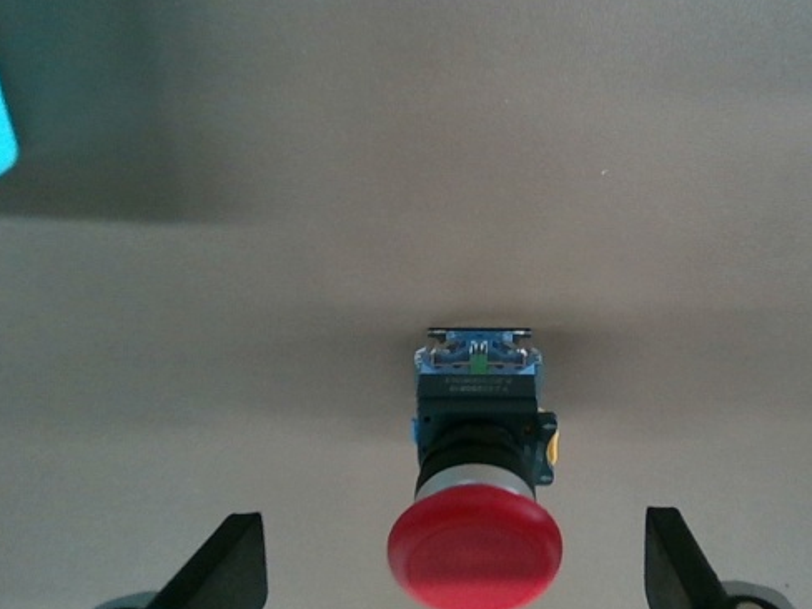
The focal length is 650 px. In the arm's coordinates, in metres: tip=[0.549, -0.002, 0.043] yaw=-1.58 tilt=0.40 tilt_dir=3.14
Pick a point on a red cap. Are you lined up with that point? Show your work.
Red cap: pixel (473, 554)
Spot straight below the gripper: (458, 525)
Gap right in the picture ~ 0.004 m
Gap up in the picture ~ 0.004 m
Picture right, in the arm's axes = (cos(yaw), sin(yaw)) = (cos(-1.58), sin(-1.58)) = (-0.009, -1.000)
Picture up, in the arm's axes = (-sin(yaw), cos(yaw)) = (1.000, -0.009)
Move = gap right * picture right + gap up * picture up = 0.004 * (-0.009, -1.000) + 0.004 * (1.000, -0.009) = (0.004, -0.004) m
Target = tip + move = (0.549, -0.002) + (0.004, -0.004) = (0.553, -0.006) m
Length of the move = sqrt(0.004**2 + (-0.004)**2) = 0.006 m
Lined up (within 0.02 m)? 0.006 < 0.02, so yes
